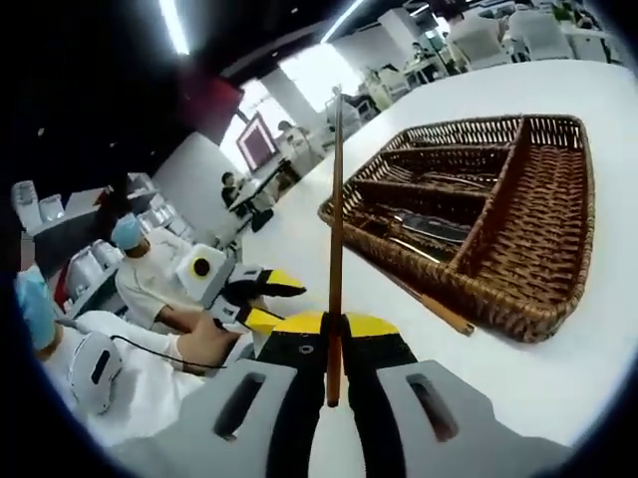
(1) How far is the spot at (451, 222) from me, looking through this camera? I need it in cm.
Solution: 20.2 centimeters
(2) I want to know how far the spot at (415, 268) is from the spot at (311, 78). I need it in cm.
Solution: 465.3 centimeters
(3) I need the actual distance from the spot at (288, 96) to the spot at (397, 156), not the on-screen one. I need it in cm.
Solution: 422.8 centimeters
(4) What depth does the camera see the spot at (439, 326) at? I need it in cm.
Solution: 14.4 centimeters
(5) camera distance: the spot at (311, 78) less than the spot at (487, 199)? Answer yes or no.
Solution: No
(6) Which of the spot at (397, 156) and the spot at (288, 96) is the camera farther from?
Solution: The spot at (288, 96)
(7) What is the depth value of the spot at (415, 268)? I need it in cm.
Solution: 16.4 centimeters
